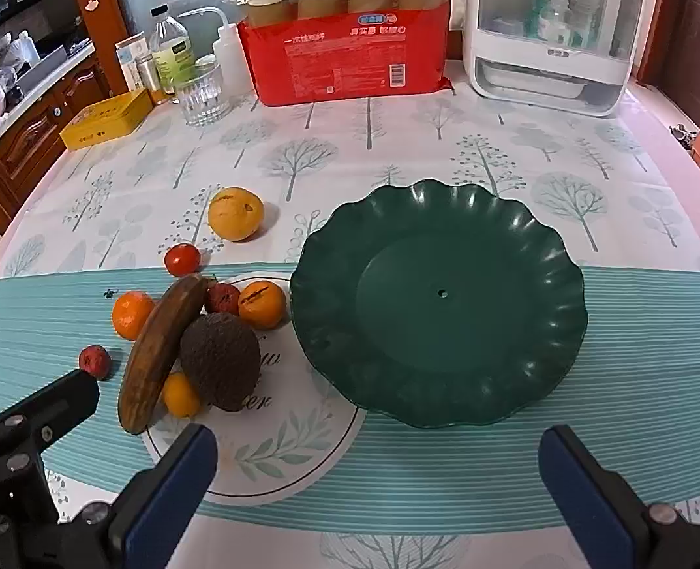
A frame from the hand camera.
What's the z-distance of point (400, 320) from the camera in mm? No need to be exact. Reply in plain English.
Maybe 313mm.
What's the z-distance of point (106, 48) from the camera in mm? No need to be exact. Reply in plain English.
Maybe 620mm.
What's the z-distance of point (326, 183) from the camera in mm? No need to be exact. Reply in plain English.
Maybe 438mm.
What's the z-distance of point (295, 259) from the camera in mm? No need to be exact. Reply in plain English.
Maybe 374mm.
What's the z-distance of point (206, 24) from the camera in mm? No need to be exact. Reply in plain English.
Maybe 575mm.
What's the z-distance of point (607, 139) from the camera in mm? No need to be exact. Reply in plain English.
Maybe 463mm.
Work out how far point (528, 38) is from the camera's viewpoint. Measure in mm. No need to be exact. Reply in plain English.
Roughly 431mm from the viewpoint.
